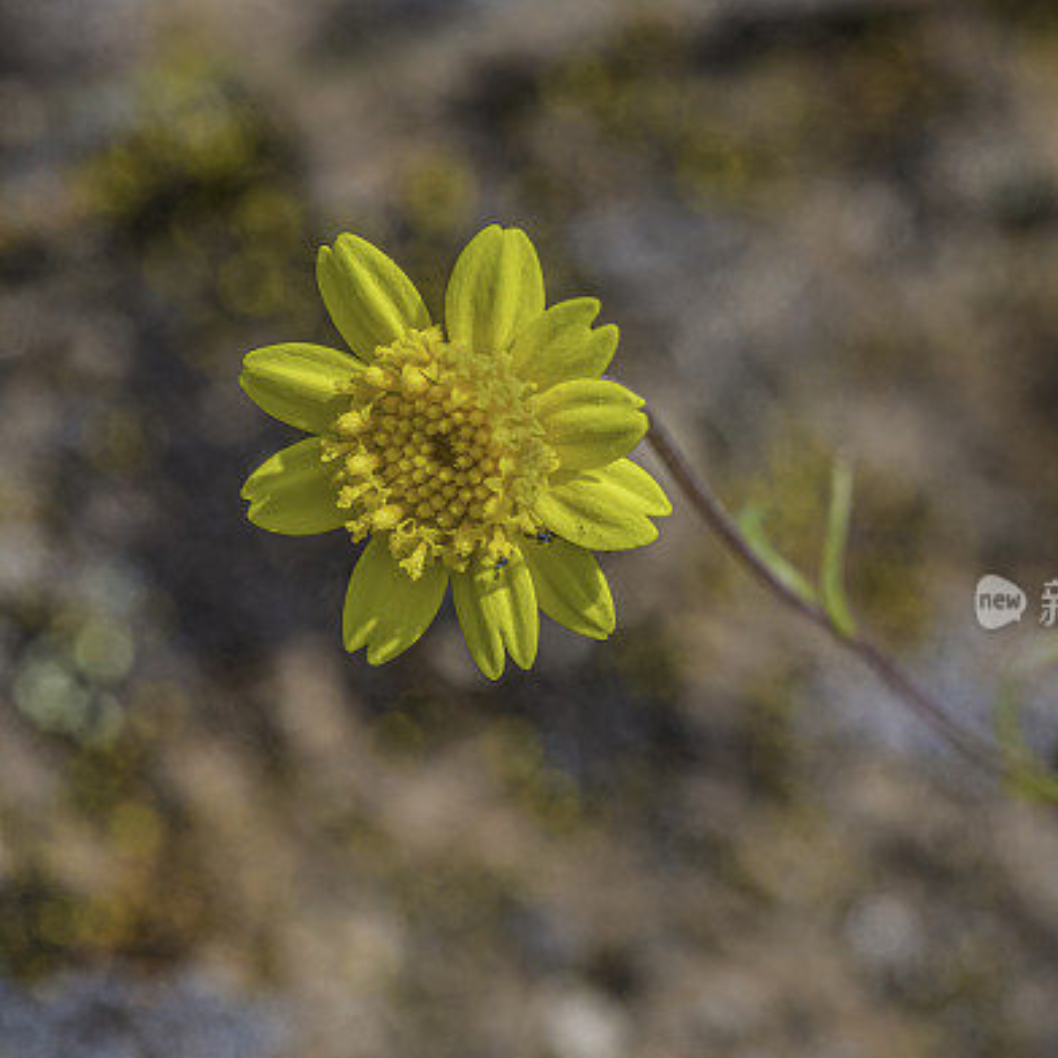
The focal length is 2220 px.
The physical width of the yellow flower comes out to 2.0 centimetres.
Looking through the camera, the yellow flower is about 9.4 centimetres away.
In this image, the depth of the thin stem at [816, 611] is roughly 9.9 centimetres.
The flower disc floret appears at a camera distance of 9.4 centimetres.
